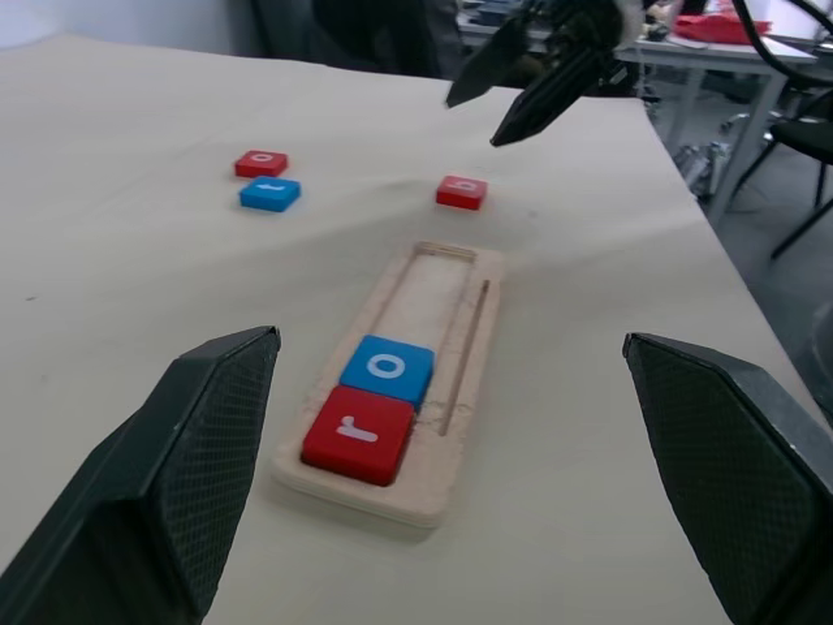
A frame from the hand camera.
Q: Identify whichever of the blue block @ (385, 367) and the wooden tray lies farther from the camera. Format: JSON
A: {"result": "wooden tray"}
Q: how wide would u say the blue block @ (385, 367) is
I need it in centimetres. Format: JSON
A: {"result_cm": 3.0}
